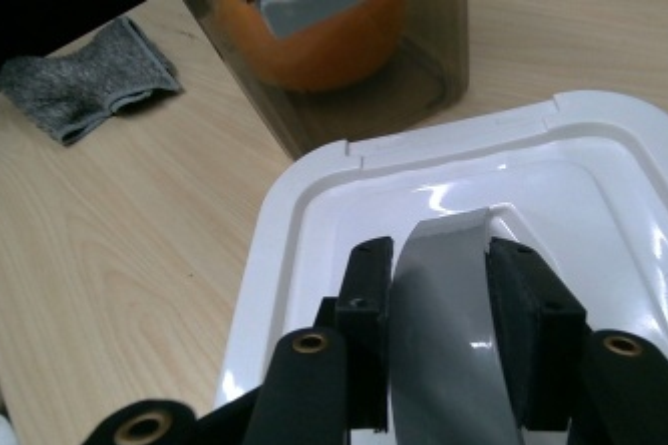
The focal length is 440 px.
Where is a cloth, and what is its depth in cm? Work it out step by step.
Pixel: (71, 91)
Endpoints: (22, 110), (156, 46)
Size in pixels = √((156 − 22)² + (110 − 46)²) = 148 px
Physical size ≈ 12.6 cm
Depth = focal length × physical size ÷ size in pixels = 440 × 12.6 ÷ 148 = 37.5 cm
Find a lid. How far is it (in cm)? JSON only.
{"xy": [596, 185], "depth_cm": 16.7}
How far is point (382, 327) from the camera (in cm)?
7.4
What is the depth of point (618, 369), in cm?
6.3
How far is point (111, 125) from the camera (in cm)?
37.6
